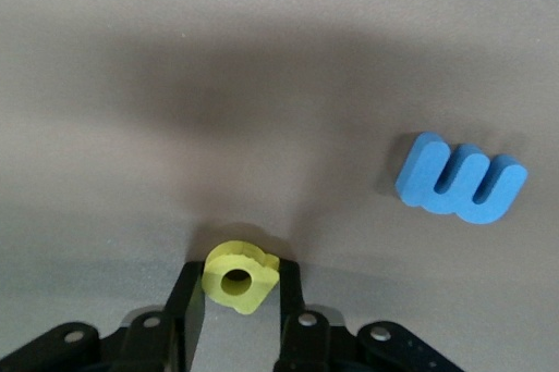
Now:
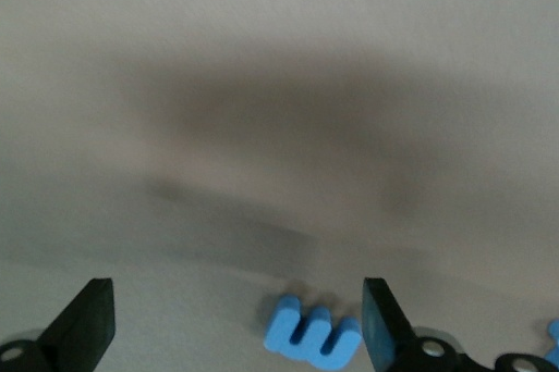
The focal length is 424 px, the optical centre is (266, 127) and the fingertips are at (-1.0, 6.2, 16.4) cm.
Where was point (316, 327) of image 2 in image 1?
[469, 165]
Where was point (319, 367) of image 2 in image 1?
[470, 220]
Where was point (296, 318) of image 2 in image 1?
[445, 154]
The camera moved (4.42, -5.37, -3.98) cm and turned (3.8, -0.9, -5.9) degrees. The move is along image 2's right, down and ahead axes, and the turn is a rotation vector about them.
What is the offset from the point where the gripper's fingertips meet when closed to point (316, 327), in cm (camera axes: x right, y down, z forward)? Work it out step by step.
Same point in image 1: (469, 165)
Lens distortion: small
Without the rotation = (469, 165) rotated by (-3.8, 0.9, 5.9) degrees = (473, 215)
Disparity in x = 473 - 316 = 157 px
Pixels from centre = 473 - 266 = 207 px
Depth = (focal length * move right - pixels from centre * move ahead) / disparity = (424 * 4.42 - 207 * (-3.98)) / 157 = (1874.08 - (-823.86)) / 157 = 2697.94 / 157 = 17.2 cm
Right of the camera: about 2.1 cm
Down from the camera: about 8.2 cm
From the fingertips = (right, down, depth) - fingertips = (2.1, 8.2, 17.2) - (-1.0, 6.2, 16.4) = (3.1, 2.0, 0.8) cm
Would the fingertips close on that exact spot? no
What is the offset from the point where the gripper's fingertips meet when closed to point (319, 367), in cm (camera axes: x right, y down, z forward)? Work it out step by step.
Same point in image 1: (470, 220)
Lens distortion: small
Without the rotation = (470, 220) rotated by (-3.8, 0.9, 5.9) degrees = (470, 272)
Disparity in x = 470 - 319 = 151 px
Pixels from centre = 470 - 266 = 204 px
Depth = (focal length * move right - pixels from centre * move ahead) / disparity = (424 * 4.42 - 204 * (-3.98)) / 151 = (1874.08 - (-811.92)) / 151 = 2686 / 151 = 17.8 cm
Right of the camera = (x - centre x) * depth / focal length = (319 - 266) * 17.8 / 424 = 2.2 cm
Down from the camera = (y - centre y) * depth / focal length = (367 - 127) * 17.8 / 424 = 10.1 cm
From the fingertips = (right, down, depth) - fingertips = (2.2, 10.1, 17.8) - (-1.0, 6.2, 16.4) = (3.2, 3.9, 1.4) cm
Would the fingertips close on that exact spot? no
